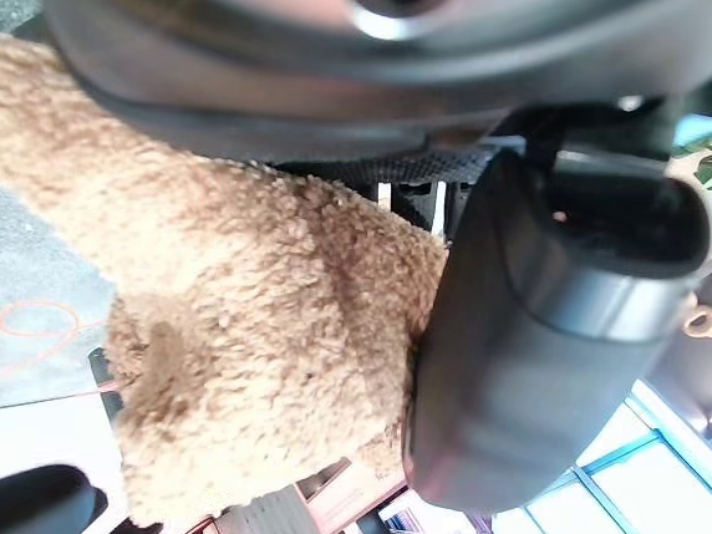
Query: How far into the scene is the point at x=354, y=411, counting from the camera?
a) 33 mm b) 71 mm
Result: b
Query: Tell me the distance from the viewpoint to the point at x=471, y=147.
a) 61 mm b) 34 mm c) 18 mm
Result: a
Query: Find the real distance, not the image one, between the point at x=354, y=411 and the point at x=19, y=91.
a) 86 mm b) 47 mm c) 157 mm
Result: a
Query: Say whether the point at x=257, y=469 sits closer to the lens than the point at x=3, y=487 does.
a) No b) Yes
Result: b
